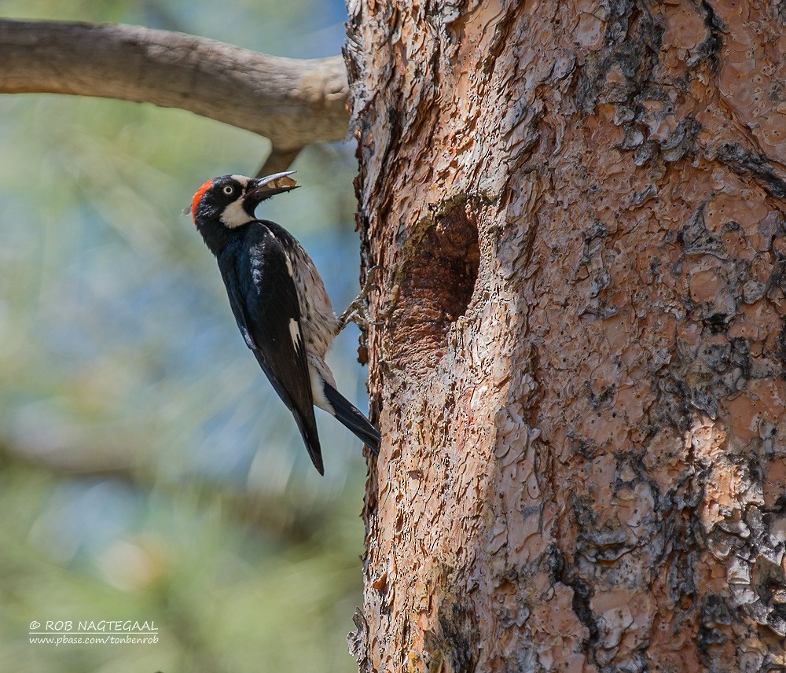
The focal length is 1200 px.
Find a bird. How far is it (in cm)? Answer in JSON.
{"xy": [277, 303], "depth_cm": 74.8}
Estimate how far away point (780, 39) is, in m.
0.49
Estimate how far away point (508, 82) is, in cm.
52.6
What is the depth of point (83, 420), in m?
0.87
